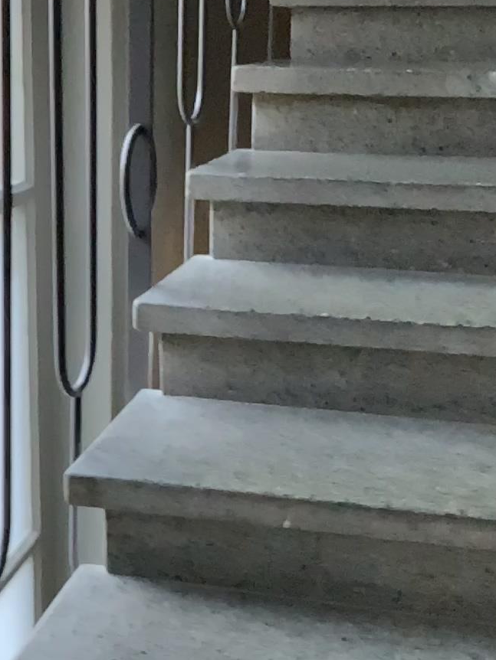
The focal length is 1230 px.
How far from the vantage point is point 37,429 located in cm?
292

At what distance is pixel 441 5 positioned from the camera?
8.74 ft

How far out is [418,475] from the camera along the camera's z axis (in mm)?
1672

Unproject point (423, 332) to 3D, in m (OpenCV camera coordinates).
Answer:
(0.26, 0.00, 1.84)

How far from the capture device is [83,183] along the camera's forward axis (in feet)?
9.44

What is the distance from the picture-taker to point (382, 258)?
7.06ft

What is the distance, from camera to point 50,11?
2.71 meters

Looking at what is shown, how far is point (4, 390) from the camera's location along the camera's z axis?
2.72 metres

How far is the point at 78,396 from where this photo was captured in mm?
3005

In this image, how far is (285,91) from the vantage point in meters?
2.49

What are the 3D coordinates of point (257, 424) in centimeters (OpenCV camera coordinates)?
(1, 14, 184)

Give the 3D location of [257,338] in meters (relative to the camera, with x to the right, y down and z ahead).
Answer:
(0.01, 0.01, 1.89)
